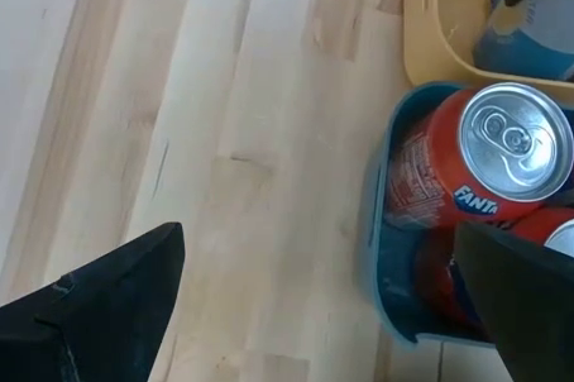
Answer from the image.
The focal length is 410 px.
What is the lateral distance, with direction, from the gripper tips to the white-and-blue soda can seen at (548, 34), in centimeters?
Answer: right: 13 centimeters
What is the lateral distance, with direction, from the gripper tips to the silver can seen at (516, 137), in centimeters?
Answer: right: 9 centimeters
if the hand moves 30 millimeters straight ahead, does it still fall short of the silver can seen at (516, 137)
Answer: yes
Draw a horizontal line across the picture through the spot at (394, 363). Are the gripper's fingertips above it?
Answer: yes
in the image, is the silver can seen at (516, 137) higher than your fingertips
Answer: yes
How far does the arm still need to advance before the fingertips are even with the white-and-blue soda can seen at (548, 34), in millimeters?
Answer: 146 millimeters
